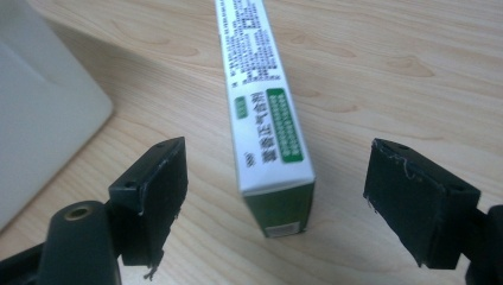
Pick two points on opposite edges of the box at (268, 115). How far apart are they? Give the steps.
True span: about 2.6 cm
Edges: (231, 120), (295, 112)
Apparent span = sqrt((295 - 231)^2 + (120 - 112)^2) = 64 px
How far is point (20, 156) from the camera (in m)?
0.17
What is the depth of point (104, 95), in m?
0.22
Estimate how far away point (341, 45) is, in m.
0.24
